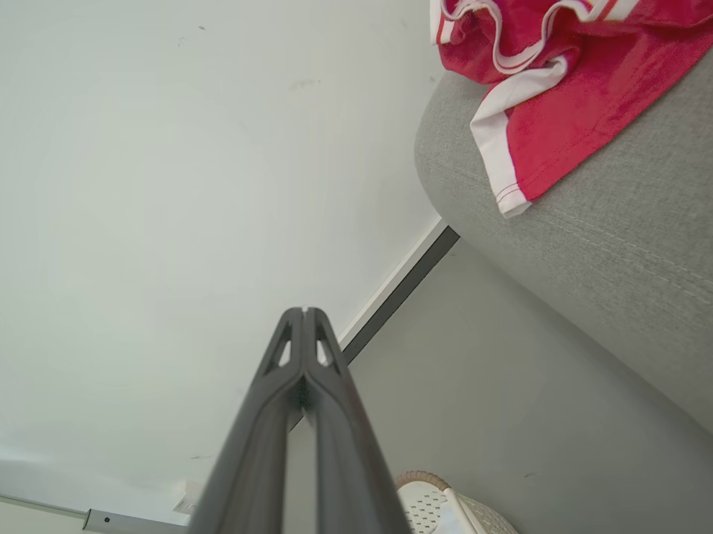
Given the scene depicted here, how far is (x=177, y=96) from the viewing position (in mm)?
540

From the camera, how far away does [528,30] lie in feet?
0.829

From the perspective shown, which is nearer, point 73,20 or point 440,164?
point 440,164

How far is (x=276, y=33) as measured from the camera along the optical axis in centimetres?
54.3

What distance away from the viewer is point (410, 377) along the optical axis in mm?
714

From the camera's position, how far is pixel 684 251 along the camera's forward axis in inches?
6.83

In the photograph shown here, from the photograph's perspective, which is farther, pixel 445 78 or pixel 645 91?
pixel 445 78

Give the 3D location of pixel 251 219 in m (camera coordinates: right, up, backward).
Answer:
(-0.194, 0.089, -0.654)

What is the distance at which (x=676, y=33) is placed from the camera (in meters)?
0.181

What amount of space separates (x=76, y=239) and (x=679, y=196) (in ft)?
2.487

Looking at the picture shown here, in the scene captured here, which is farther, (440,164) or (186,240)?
(186,240)

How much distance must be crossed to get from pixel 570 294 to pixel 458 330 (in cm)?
43.7

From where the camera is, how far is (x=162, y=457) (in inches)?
33.86

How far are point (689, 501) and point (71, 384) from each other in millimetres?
1016

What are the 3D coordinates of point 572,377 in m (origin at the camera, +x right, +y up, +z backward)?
(0.282, -0.147, -0.499)

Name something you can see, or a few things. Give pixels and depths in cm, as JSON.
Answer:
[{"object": "seat", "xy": [651, 223], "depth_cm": 18.7}]

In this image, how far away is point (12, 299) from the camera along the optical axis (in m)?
0.592

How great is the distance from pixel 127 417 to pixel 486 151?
923 mm
